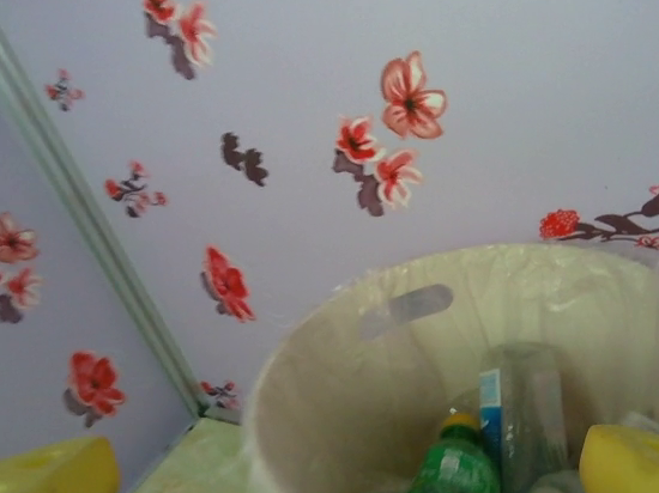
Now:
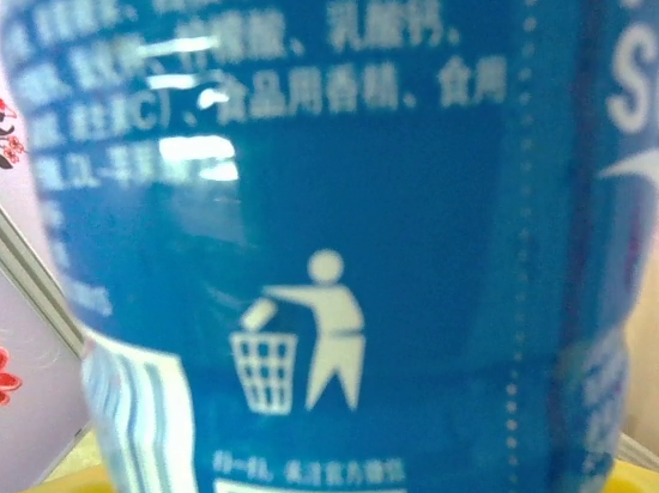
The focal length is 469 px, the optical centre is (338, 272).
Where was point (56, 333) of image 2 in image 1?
[155, 357]
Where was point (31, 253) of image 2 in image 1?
[143, 287]
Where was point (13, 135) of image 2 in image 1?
[145, 192]
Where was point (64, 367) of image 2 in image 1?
[158, 392]
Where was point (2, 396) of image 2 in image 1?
[111, 408]
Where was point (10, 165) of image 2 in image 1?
[138, 215]
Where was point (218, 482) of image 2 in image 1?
moved
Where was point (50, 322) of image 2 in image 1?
[152, 347]
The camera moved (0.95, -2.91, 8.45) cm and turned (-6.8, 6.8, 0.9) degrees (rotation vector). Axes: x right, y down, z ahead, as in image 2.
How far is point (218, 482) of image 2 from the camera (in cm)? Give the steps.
Match in image 1: it moved, so can't triangulate
Depth ≈ 5.2 cm
